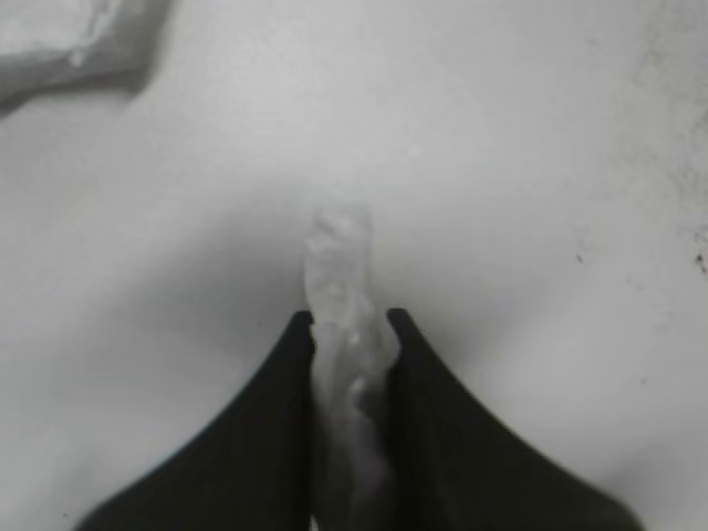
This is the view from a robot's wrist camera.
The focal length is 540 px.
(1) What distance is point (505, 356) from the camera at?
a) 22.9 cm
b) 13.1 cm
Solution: b)
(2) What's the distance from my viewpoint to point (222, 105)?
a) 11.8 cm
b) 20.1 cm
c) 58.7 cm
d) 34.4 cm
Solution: a)
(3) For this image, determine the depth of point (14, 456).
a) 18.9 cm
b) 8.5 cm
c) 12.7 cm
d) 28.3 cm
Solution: c)
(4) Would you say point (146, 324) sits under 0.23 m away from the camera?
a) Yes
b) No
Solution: a)
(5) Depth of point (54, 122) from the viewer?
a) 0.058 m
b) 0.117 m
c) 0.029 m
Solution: b)
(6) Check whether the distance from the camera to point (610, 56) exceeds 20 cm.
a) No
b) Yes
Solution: a)
